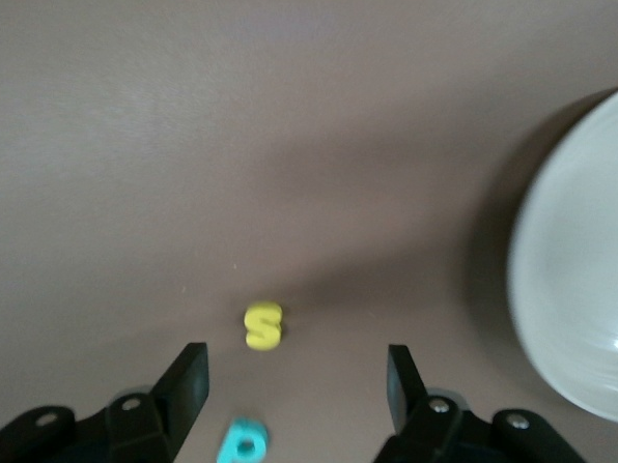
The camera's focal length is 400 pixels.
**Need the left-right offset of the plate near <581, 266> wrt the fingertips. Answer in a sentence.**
Centering the tool tip on the plate near <581, 266> calls for a sideways translation of 153 millimetres to the right.

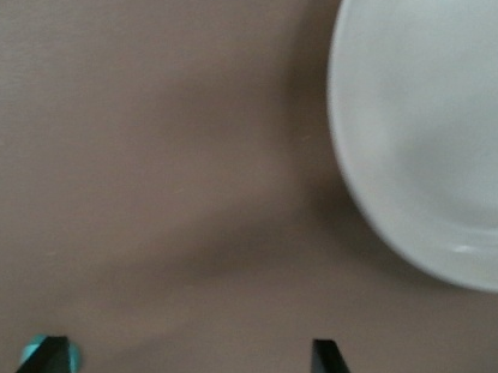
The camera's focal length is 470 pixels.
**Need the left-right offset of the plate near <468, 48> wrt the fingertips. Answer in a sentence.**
Centering the tool tip on the plate near <468, 48> calls for a sideways translation of 118 millimetres to the right.

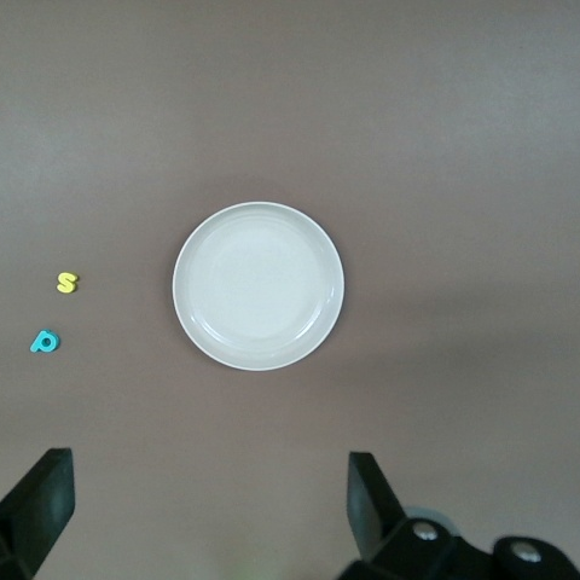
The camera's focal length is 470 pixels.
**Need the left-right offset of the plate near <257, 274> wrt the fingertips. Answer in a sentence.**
Centering the tool tip on the plate near <257, 274> calls for a sideways translation of 29 millimetres to the right.

